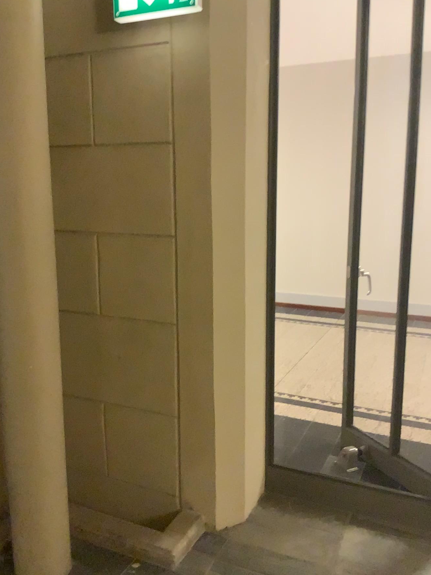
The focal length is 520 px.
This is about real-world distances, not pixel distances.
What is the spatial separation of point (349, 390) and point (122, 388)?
1.12 metres

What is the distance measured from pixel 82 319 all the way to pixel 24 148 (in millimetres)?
957

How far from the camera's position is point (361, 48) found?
8.79ft

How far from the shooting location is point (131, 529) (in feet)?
7.47

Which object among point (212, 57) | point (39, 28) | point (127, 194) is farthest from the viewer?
point (127, 194)

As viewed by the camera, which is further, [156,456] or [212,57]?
[156,456]

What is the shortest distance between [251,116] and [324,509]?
1833mm

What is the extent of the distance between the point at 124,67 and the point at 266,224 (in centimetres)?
92

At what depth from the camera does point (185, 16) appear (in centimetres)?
202

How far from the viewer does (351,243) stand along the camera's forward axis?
9.52ft

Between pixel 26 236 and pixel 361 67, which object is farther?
pixel 361 67

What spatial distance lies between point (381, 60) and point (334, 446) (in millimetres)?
2313

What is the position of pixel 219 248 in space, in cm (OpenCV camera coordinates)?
(2, -16, 217)

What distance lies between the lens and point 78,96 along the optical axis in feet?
7.56

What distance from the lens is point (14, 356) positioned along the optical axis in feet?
6.19

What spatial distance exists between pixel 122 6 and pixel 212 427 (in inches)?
70.0

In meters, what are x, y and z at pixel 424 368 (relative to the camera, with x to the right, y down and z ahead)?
(1.59, 0.61, 3.95)

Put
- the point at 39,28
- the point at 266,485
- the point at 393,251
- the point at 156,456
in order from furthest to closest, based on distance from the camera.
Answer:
1. the point at 393,251
2. the point at 266,485
3. the point at 156,456
4. the point at 39,28

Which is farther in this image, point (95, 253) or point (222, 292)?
point (95, 253)

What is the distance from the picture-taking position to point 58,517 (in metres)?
2.05

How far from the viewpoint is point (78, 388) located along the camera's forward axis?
2.57 m

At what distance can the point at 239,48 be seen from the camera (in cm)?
206

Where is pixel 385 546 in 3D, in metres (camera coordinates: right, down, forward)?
(0.73, 1.10, 2.24)
